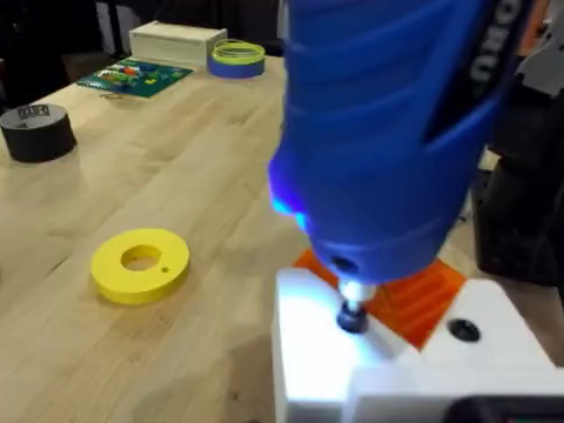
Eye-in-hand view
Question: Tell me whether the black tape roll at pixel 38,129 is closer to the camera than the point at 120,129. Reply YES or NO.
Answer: YES

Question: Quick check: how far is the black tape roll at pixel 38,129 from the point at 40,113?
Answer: approx 57 millimeters

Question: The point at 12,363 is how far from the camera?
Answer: About 313 millimeters from the camera.

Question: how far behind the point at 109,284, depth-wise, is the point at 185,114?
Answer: Roughly 337 millimeters farther from the camera.

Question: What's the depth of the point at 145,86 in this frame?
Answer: It's roughly 787 millimeters from the lens.

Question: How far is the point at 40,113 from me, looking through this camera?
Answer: I'd estimate 579 millimeters.

